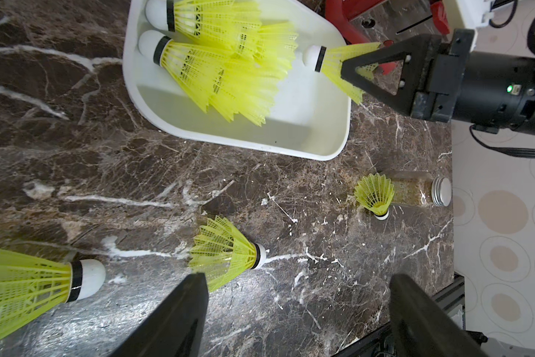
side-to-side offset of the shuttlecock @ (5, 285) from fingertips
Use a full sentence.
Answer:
The sideways correction needed to align the end effector with the shuttlecock @ (5, 285) is 17.5 centimetres to the left.
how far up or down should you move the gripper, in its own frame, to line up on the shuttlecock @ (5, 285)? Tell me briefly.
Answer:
Go 4.9 centimetres down.
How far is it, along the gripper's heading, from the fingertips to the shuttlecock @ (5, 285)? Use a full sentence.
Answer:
The approach-axis offset between the TCP and the shuttlecock @ (5, 285) is 3.4 centimetres.
